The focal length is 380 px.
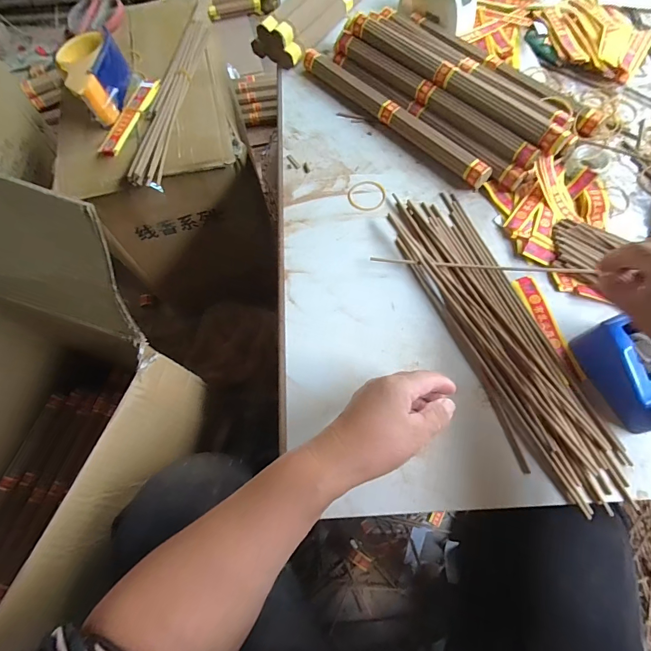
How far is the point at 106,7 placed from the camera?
66.1 centimetres

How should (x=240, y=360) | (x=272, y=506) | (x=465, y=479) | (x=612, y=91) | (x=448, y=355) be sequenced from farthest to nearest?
(x=240, y=360), (x=612, y=91), (x=448, y=355), (x=465, y=479), (x=272, y=506)

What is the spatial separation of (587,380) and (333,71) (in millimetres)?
506

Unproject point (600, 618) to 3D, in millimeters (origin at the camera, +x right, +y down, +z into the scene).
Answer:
(231, 246, 318)

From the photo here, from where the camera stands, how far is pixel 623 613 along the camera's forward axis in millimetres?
323

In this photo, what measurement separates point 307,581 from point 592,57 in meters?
0.925

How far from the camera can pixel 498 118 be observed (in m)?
0.448

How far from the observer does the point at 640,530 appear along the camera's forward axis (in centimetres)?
66.7

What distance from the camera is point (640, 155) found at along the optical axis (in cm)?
47.7

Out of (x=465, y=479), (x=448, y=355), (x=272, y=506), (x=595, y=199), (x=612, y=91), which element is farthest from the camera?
(x=612, y=91)

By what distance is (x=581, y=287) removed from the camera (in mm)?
401

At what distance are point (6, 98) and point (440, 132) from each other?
2.510 feet

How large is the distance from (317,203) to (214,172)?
0.206 meters

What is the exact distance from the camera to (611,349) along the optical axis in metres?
0.339

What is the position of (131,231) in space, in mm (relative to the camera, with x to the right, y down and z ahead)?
(-316, -153, 618)

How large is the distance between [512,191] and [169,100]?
1.653ft

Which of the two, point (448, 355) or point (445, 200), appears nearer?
point (448, 355)

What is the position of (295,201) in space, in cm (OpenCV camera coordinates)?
(-3.7, -15.2, 46.6)

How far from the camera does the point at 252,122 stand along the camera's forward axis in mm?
1075

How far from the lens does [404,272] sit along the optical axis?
419 mm

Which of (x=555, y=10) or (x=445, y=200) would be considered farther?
(x=555, y=10)

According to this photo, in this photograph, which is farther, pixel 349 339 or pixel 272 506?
pixel 349 339

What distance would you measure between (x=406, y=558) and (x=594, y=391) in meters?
0.494
